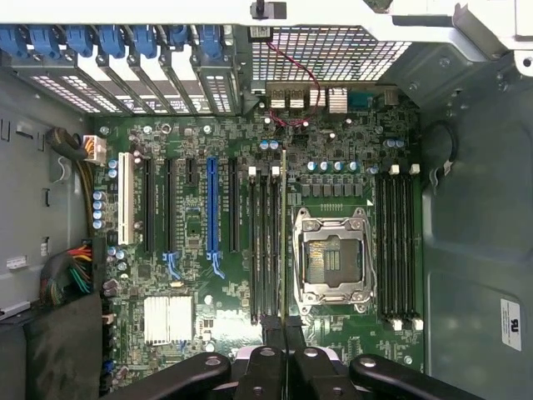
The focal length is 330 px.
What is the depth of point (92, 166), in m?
0.312
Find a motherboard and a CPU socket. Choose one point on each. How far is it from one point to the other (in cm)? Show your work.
Motherboard: pixel (237, 220), depth: about 31.8 cm
CPU socket: pixel (334, 268), depth: about 31.8 cm
Difference across the image: about 10.5 cm
Depth difference = 31.8 - 31.8 = 0.0 cm
Distance = sqrt(difference across the image^2 + depth difference^2) = sqrt(10.5^2 + 0.0^2) = 10.5 cm
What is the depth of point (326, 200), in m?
0.323
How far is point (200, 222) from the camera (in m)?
0.318
